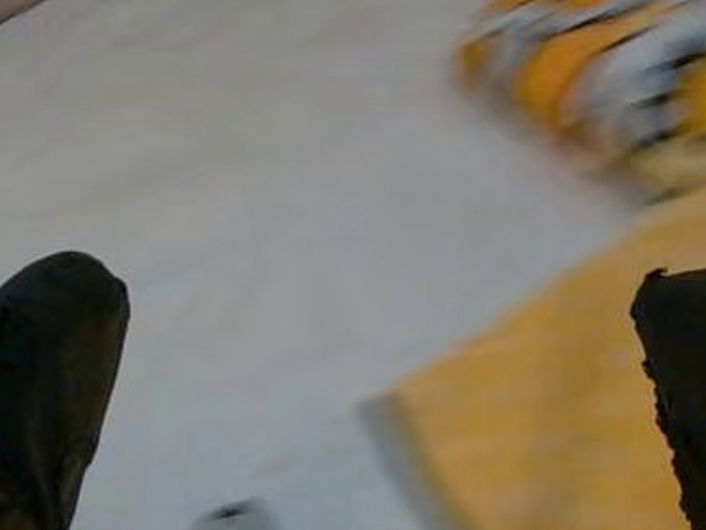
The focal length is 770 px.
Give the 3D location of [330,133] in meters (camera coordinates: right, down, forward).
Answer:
(-0.017, -0.098, 0.570)

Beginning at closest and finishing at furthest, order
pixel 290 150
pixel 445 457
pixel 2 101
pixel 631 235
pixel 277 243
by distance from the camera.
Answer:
pixel 445 457, pixel 631 235, pixel 277 243, pixel 290 150, pixel 2 101

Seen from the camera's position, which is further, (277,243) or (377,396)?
(277,243)

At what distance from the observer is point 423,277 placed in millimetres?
412

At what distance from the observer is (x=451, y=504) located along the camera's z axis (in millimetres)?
282

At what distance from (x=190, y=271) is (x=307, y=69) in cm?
29.0

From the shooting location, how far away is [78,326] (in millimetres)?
88

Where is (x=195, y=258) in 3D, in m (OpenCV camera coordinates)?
(-0.097, -0.004, 0.475)

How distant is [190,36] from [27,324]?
81.2 centimetres

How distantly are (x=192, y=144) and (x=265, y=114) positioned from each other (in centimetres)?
6.5

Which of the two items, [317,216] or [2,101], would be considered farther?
[2,101]

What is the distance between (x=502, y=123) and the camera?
1.717 ft

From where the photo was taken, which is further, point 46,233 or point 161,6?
point 161,6

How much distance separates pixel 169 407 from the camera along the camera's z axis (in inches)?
14.79

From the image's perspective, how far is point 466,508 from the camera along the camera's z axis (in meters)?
0.279

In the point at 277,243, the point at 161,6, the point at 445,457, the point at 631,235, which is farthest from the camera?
the point at 161,6

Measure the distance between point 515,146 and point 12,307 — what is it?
0.447m

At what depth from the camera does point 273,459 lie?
1.078 ft

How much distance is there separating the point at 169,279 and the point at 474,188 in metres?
0.192

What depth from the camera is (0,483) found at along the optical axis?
2.66 inches

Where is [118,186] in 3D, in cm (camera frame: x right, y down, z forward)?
(-17.7, -5.9, 57.4)

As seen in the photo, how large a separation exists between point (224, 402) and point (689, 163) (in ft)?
0.831

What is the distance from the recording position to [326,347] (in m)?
0.384
